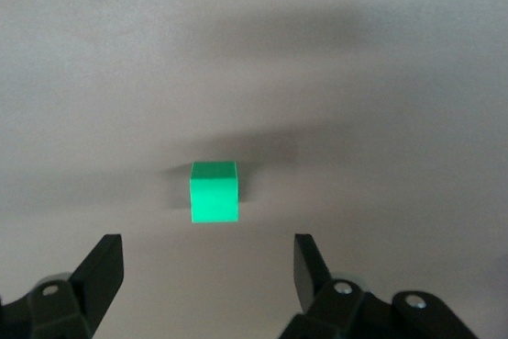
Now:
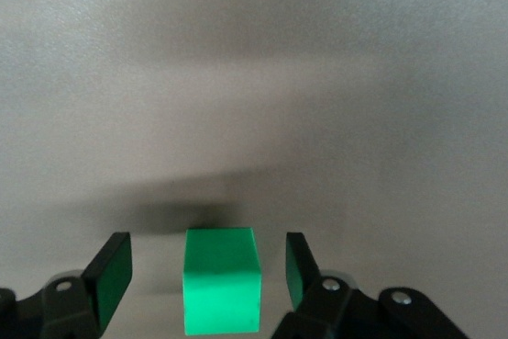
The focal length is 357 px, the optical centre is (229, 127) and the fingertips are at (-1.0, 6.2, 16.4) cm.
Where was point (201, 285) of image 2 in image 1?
[201, 187]
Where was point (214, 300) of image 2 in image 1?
[208, 199]
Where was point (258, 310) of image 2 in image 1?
[237, 205]
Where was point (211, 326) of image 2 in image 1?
[208, 216]
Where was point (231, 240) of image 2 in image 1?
[221, 165]
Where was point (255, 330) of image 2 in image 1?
[235, 219]
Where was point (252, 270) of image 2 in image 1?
[232, 177]
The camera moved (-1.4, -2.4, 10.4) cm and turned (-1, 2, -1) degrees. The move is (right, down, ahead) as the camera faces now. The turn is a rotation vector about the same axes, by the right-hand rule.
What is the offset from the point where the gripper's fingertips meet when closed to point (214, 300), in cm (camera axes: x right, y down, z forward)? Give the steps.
Match in image 1: (208, 199)
Lens distortion: small
Without the rotation = (208, 199) rotated by (1, -2, 1) degrees = (194, 192)
Disparity in y = 192 - 300 = -108 px
Pixels from centre = 192 - 127 = 65 px
Depth = (focal length × move down - pixels from centre × move ahead) / disparity = (357 × (-2.4) - 65 × 10.4) / (-108) = (-856.8 - 676) / (-108) = -1532.8 / (-108) = 14.2 cm
Right of the camera = (x - centre x) × depth / focal length = (214 - 229) × 14.2 / 357 = -0.6 cm
Down from the camera = (y - centre y) × depth / focal length = (300 - 127) × 14.2 / 357 = 6.9 cm
Offset = (right, down, depth) - fingertips = (-0.6, 6.9, 14.2) - (-1.0, 6.2, 16.4) = (0.4, 0.7, -2.2) cm
Is that point where the fingertips would close? yes
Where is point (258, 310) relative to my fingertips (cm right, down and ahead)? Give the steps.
Match in image 1: (237, 205)
Lens distortion: small
Without the rotation = (237, 205) rotated by (1, -2, 1) degrees = (223, 199)
Disparity in y = 199 - 310 = -111 px
Pixels from centre = 199 - 127 = 72 px
Depth = (focal length × move down - pixels from centre × move ahead) / disparity = (357 × (-2.4) - 72 × 10.4) / (-111) = (-856.8 - 748.8) / (-111) = -1605.6 / (-111) = 14.5 cm
Right of the camera = (x - centre x) × depth / focal length = (258 - 229) × 14.5 / 357 = 1.2 cm
Down from the camera = (y - centre y) × depth / focal length = (310 - 127) × 14.5 / 357 = 7.4 cm
Offset = (right, down, depth) - fingertips = (1.2, 7.4, 14.5) - (-1.0, 6.2, 16.4) = (2.2, 1.2, -1.9) cm
Is that point where the fingertips would close? maybe
